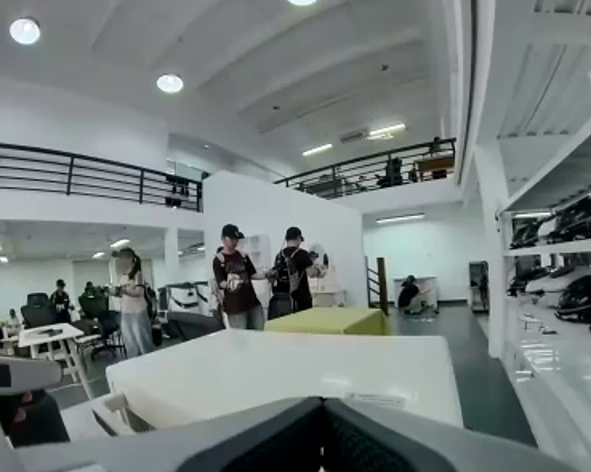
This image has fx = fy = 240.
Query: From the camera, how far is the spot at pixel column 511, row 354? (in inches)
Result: 64.4 in
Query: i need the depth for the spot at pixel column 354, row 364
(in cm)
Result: 23.0 cm
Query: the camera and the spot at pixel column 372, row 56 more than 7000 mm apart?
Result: No
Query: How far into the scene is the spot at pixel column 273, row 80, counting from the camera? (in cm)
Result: 520.4 cm
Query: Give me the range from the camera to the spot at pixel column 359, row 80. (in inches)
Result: 198.4 in
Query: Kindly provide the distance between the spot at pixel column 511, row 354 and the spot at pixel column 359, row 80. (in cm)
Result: 581.9 cm
